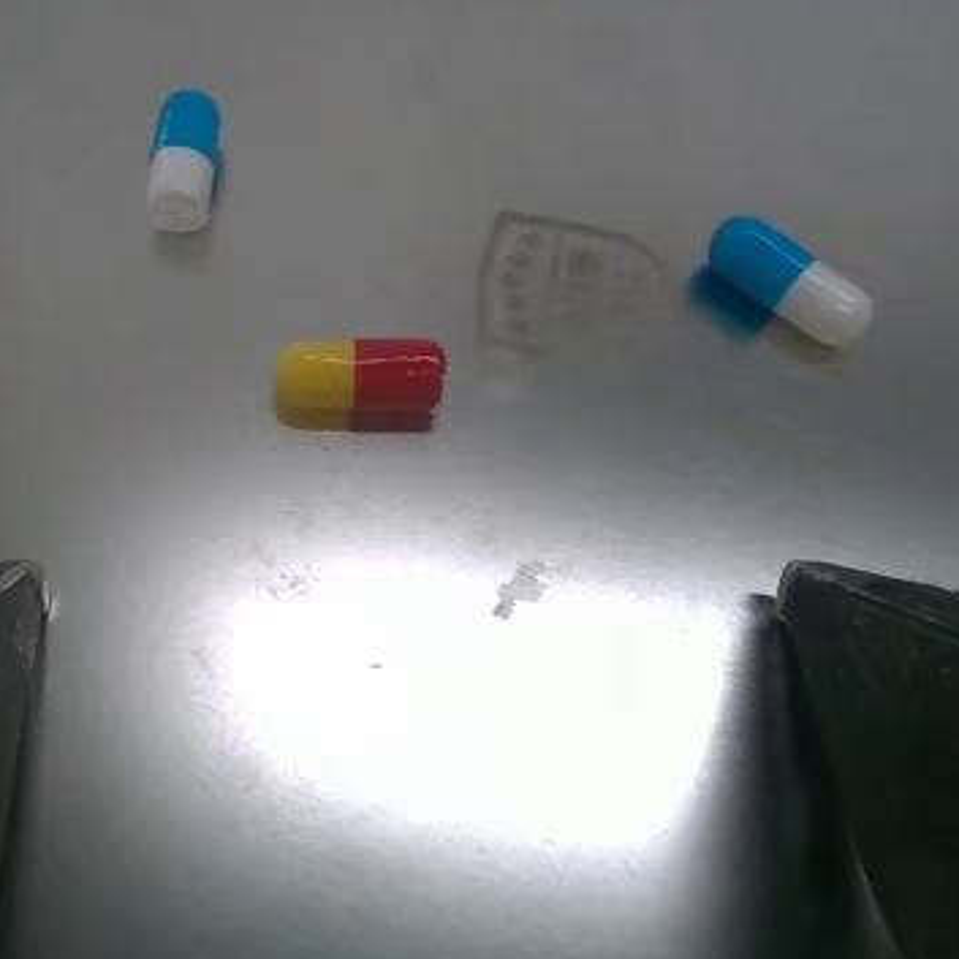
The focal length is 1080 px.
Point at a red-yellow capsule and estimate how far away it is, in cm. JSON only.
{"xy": [378, 373], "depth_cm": 10.9}
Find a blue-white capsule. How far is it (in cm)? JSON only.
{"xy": [186, 148], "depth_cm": 11.8}
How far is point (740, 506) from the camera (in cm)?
10.9
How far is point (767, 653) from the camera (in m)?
0.10
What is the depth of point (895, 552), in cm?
10.7
